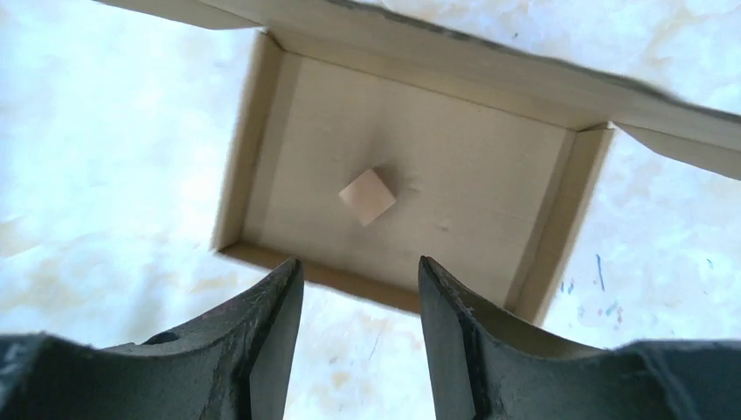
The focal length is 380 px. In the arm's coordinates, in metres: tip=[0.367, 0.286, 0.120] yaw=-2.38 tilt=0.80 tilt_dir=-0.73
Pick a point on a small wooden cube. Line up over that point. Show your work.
Small wooden cube: at (366, 196)
Going straight down, the gripper lands at: (376, 231)
Gap right in the image ≈ -0.003 m
Gap up in the image ≈ 0.024 m
Image right, in the arm's axes = (cos(yaw), sin(yaw)) = (cos(-2.38), sin(-2.38)) = (-0.724, -0.690)
Image up, in the arm's axes = (-sin(yaw), cos(yaw)) = (0.690, -0.724)
Move = gap right × image right + gap up × image up = -0.003 × (-0.724, -0.690) + 0.024 × (0.690, -0.724) = (0.019, -0.015) m
New position = tip + move = (0.367, 0.286) + (0.019, -0.015) = (0.386, 0.271) m
Distance to move = √(0.019² + (-0.015)²) = 0.024 m
Lined up to begin with (within 0.02 m)? 0.024 ≥ 0.02, so no
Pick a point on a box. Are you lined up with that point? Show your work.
Box: at (480, 122)
Going straight down, the gripper lands at: (376, 231)
Gap right in the image ≈ 0.065 m
Gap up in the image ≈ 0.069 m
Image right, in the arm's axes = (cos(yaw), sin(yaw)) = (cos(-2.38), sin(-2.38)) = (-0.724, -0.690)
Image up, in the arm's axes = (-sin(yaw), cos(yaw)) = (0.690, -0.724)
Move = gap right × image right + gap up × image up = 0.065 × (-0.724, -0.690) + 0.069 × (0.690, -0.724) = (0.001, -0.095) m
New position = tip + move = (0.367, 0.286) + (0.001, -0.095) = (0.368, 0.191) m
Distance to move = √(0.001² + (-0.095)²) = 0.095 m
Lined up (within 0.02 m)? 0.095 ≥ 0.02, so no
